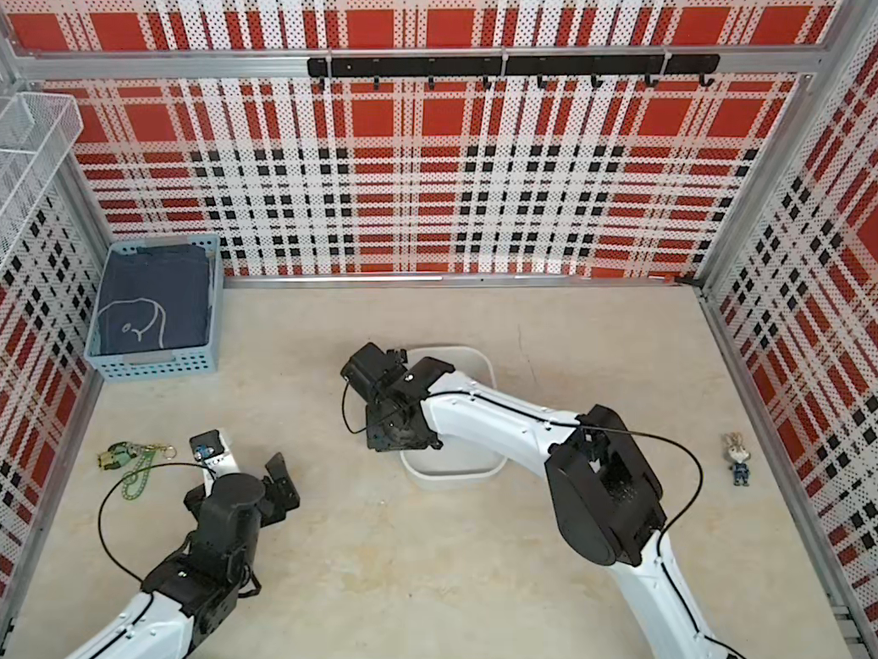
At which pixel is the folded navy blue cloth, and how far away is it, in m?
(152, 300), 1.096 m
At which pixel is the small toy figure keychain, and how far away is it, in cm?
(736, 453), 96.4 cm
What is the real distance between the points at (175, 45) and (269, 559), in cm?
75.8
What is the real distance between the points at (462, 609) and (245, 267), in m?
0.776
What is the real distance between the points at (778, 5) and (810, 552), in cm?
78.5
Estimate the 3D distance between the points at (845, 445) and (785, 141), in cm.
48.7
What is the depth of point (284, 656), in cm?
81.8
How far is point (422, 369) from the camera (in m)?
0.737
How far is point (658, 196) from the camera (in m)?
1.145
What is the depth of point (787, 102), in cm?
98.6
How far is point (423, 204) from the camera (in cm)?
116.8
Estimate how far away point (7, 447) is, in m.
0.916
